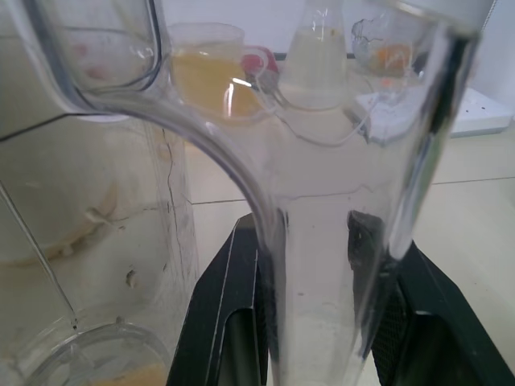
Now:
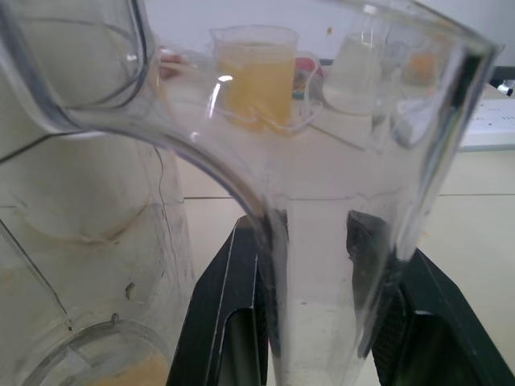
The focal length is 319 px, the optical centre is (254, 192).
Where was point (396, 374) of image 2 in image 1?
on the gripper
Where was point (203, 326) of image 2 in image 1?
on the gripper
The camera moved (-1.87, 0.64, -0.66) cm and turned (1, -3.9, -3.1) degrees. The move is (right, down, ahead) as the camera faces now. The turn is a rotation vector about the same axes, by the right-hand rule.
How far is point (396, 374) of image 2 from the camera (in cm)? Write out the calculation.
Same point in image 1: it moves with the camera, so can't triangulate
Depth by eye ≈ 6.7 cm
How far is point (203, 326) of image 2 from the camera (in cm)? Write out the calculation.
Same point in image 1: it moves with the camera, so can't triangulate
Depth by eye ≈ 5.8 cm
